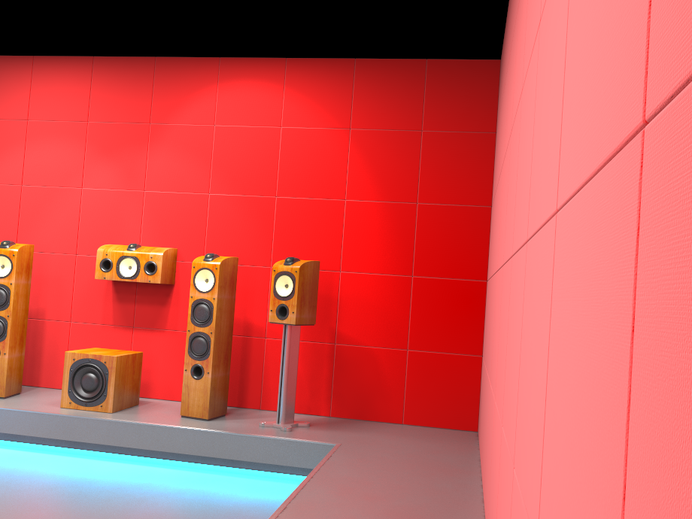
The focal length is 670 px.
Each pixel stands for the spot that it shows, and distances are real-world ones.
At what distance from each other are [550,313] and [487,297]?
333cm

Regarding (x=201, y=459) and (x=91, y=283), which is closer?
(x=201, y=459)

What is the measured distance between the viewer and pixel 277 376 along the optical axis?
183 inches

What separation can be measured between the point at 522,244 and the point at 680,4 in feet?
4.00

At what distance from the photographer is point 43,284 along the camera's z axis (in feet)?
16.4

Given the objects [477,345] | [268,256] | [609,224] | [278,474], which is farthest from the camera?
[268,256]

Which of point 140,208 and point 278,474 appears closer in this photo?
point 278,474

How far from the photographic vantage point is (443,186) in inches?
178

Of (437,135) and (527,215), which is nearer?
(527,215)

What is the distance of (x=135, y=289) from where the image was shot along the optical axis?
4880mm

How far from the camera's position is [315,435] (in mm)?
3962

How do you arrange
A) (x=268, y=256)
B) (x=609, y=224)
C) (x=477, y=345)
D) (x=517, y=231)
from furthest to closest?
(x=268, y=256)
(x=477, y=345)
(x=517, y=231)
(x=609, y=224)

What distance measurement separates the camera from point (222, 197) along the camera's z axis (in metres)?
4.80

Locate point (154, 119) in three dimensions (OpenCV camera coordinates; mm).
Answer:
(-1407, -1025, 4932)

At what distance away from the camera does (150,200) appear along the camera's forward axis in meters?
4.90

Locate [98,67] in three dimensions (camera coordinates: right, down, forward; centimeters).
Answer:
(-186, -144, 504)

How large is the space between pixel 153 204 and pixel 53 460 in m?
1.88

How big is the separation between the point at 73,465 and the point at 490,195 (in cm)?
307

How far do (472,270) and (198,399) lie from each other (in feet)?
6.44

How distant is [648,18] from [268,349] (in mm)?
4305

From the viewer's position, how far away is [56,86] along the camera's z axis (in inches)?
200

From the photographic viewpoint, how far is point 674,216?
0.41 metres

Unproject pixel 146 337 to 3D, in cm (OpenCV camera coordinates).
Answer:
(-145, 56, 484)
